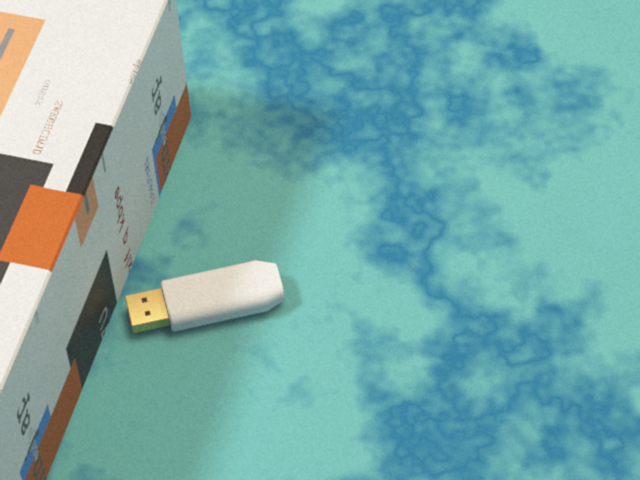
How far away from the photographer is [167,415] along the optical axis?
672mm

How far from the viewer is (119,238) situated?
685 millimetres

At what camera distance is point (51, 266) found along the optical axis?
2.051 ft

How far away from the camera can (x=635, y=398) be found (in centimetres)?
66.9

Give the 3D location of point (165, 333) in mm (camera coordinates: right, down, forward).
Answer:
(-49, 30, 690)

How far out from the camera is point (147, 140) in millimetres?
695

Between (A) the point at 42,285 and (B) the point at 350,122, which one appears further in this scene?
(B) the point at 350,122

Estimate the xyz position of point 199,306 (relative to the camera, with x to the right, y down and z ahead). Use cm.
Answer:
(-3.8, 2.1, 68.4)

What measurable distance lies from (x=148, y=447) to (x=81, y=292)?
0.171ft

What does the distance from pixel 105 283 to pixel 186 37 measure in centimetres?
12.2

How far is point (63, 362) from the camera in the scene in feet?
2.14

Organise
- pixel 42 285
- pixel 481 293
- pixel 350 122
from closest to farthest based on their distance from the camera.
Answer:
pixel 42 285, pixel 481 293, pixel 350 122

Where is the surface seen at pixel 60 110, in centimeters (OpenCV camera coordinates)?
(-7.9, -3.9, 66.0)

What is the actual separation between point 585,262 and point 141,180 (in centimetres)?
14.5

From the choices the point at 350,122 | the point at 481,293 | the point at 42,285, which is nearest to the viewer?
the point at 42,285

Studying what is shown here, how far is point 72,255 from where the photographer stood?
25.23 inches

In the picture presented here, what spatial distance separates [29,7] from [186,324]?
11.2 centimetres

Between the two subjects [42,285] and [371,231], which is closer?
[42,285]

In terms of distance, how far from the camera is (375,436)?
664 millimetres

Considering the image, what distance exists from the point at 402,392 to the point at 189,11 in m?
0.18

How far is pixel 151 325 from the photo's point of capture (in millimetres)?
686

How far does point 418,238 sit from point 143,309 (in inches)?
3.67
